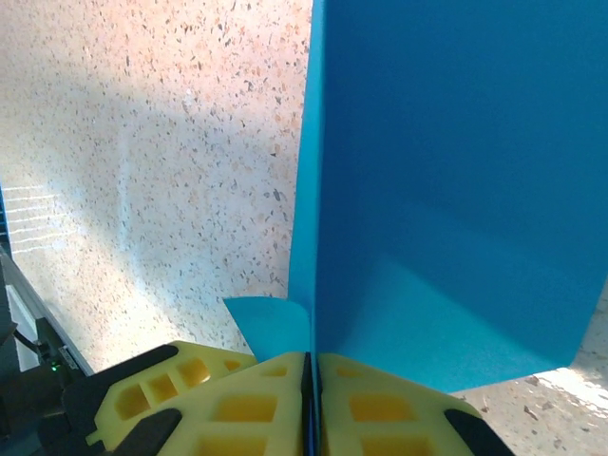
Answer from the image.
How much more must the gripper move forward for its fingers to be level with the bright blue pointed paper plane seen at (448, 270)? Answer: 2.1 cm.
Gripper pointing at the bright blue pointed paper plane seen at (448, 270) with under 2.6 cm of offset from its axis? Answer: No.
